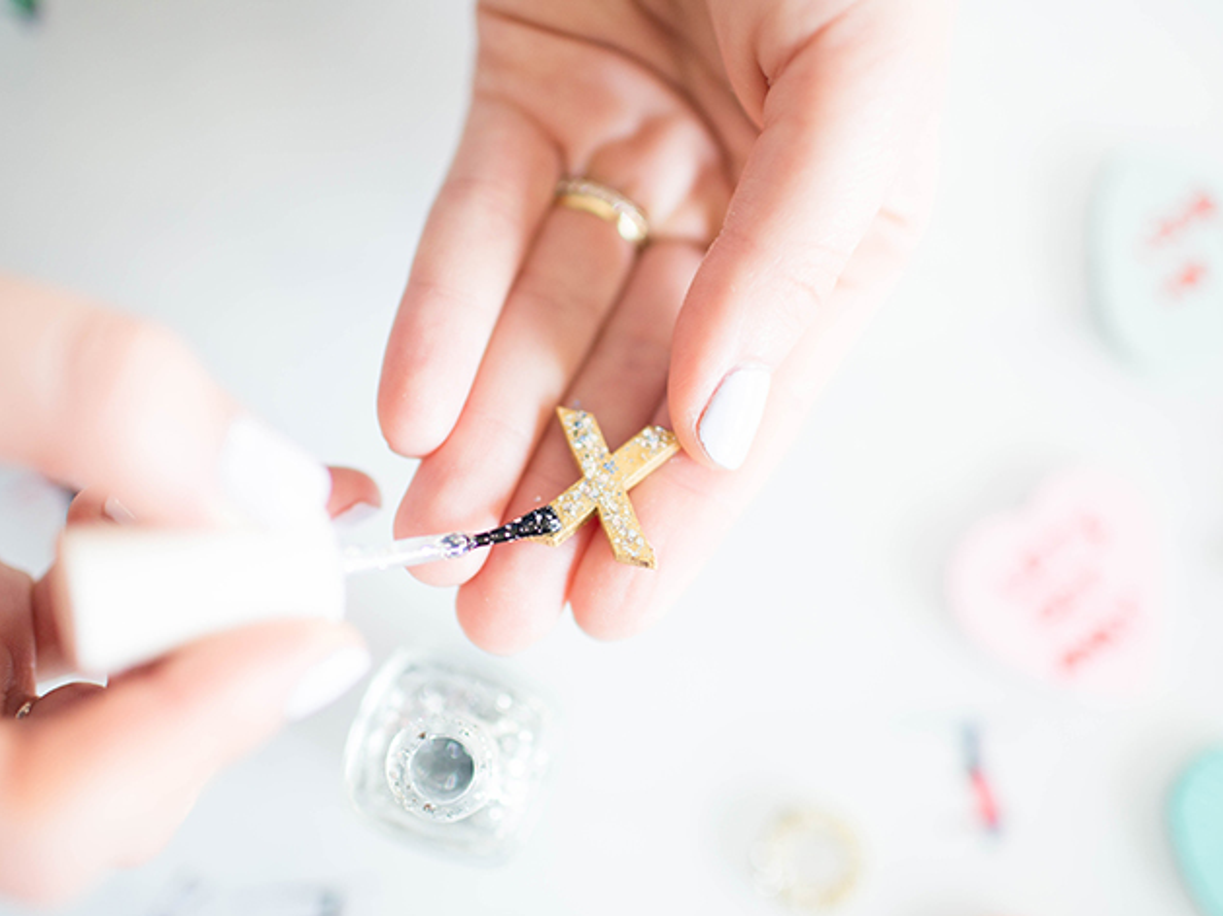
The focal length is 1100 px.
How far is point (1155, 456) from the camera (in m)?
0.26
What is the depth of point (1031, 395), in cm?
25.8
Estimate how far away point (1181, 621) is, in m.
0.26
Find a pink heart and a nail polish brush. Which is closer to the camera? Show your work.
Pink heart: pixel (1064, 584), depth ~ 24.8 cm
Nail polish brush: pixel (220, 580), depth ~ 13.8 cm
Depths: 13.8 < 24.8
Closer to the camera: nail polish brush
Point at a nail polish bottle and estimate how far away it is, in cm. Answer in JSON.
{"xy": [450, 755], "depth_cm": 20.9}
